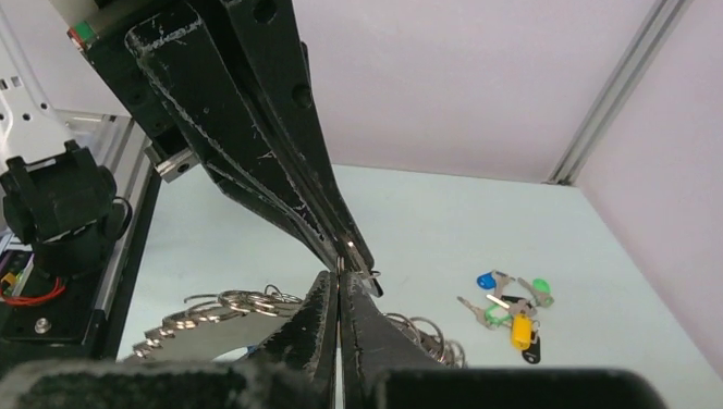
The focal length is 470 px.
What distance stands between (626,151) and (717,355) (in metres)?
0.329

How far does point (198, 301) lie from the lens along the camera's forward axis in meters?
0.503

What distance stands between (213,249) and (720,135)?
66.7cm

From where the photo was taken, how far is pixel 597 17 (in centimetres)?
72.6

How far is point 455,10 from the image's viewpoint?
0.690 meters

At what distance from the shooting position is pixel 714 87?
0.644 m

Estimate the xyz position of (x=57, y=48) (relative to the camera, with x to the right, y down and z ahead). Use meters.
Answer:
(-0.431, -0.221, 0.650)

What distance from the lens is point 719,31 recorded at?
0.649 metres

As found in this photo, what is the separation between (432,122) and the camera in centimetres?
81.1

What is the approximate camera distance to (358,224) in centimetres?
65.9

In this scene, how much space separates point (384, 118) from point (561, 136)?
33.0cm

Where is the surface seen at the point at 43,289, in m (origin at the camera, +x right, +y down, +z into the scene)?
(-0.325, 0.087, 0.456)

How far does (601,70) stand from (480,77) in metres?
0.202

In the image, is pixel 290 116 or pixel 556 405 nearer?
pixel 556 405

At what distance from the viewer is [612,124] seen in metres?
0.810

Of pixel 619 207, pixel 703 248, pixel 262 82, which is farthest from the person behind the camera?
pixel 619 207

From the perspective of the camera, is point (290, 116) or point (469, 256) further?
point (469, 256)

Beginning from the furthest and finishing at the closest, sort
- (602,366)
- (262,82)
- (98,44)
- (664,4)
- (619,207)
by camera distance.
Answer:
(619,207) → (664,4) → (602,366) → (262,82) → (98,44)

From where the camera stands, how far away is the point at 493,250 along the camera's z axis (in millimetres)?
678

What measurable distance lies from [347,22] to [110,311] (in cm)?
49.1

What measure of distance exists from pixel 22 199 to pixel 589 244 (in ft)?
2.419

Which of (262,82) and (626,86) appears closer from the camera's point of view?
(262,82)

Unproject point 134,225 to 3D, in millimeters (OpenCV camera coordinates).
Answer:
(-281, 26, 565)
